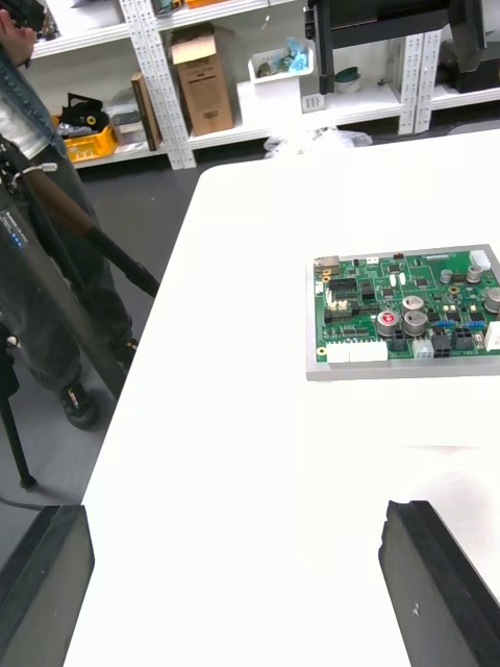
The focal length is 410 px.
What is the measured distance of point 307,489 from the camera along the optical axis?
0.307 metres

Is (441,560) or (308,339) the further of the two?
(308,339)

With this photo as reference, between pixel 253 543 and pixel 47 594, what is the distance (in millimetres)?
243

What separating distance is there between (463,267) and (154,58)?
6.138 ft

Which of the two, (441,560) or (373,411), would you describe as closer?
(441,560)

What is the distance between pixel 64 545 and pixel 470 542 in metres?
0.274

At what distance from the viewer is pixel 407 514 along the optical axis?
92 millimetres

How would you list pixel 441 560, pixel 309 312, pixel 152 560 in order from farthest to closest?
pixel 309 312
pixel 152 560
pixel 441 560

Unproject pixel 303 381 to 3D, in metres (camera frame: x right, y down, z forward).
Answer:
(0.053, 0.046, 0.377)

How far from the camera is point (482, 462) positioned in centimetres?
29.5

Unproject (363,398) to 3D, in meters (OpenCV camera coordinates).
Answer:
(0.100, 0.057, 0.349)

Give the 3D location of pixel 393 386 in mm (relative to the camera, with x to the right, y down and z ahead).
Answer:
(126, 47, 350)

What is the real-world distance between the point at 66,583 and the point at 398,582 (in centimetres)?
7.1

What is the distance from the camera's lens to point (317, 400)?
1.178 feet

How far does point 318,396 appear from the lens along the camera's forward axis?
362 millimetres

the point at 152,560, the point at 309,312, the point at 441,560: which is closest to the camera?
the point at 441,560

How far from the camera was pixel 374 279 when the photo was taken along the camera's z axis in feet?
1.379

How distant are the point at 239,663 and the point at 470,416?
236 mm

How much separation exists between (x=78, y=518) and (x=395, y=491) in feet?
0.853

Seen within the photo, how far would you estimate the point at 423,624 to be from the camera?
0.252 feet

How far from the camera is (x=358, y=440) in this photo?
32.5cm

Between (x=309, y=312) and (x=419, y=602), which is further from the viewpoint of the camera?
(x=309, y=312)

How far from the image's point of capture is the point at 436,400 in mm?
333
